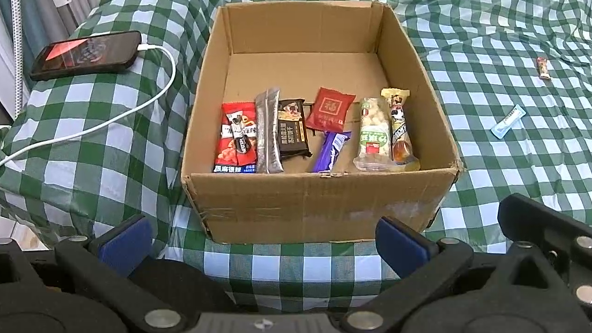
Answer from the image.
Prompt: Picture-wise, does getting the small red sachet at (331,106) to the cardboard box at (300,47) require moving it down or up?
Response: Up.

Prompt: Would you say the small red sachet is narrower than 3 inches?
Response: Yes.

